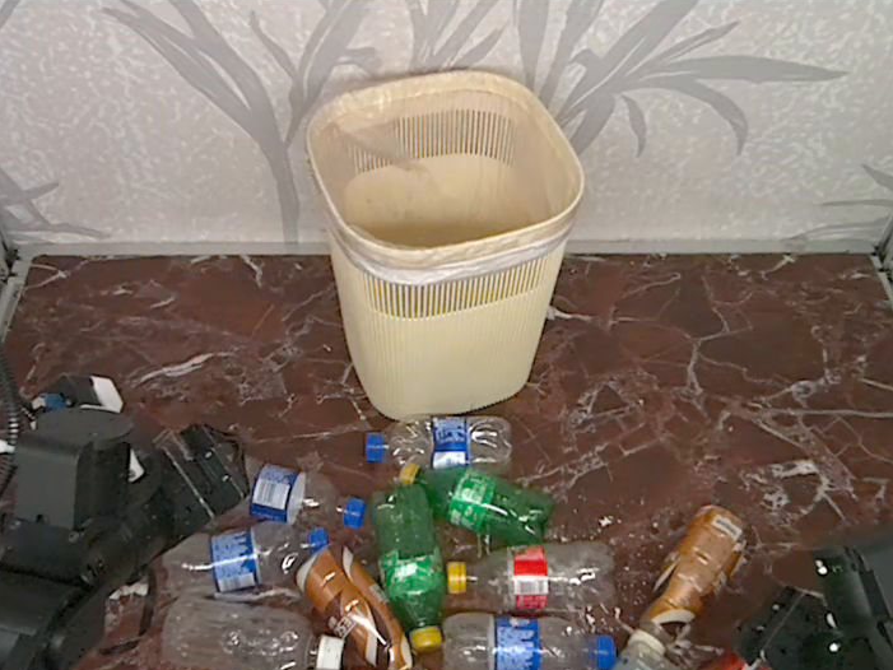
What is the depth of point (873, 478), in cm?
102.2
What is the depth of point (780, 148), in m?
1.18
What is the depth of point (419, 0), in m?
1.02
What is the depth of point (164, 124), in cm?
113.5
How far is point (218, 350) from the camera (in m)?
1.14
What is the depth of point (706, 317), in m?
1.18
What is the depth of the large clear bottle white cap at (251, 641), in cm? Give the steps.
Edges: (159, 641), (343, 641)
Real span ≈ 16.6 cm
Span in pixels = 343 - 159 = 184 px
Focal length ≈ 940 px
Depth = focal length × real span / span in pixels = 940 × 16.6 / 184 = 84.8 cm
